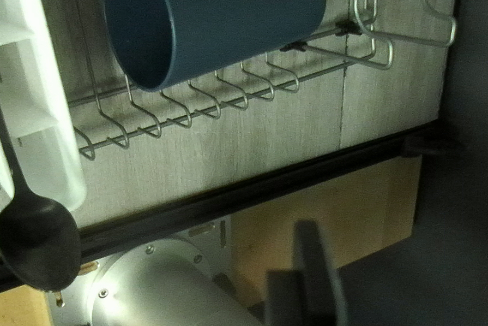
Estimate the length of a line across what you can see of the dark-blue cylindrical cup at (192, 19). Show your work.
Actual size ≈ 15.7 cm
Opposite edges: (105, 19), (321, 19)
Apparent size = 321 - 105 = 216 px
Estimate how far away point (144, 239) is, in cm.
52.8
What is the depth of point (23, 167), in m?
0.350
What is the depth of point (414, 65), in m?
0.644
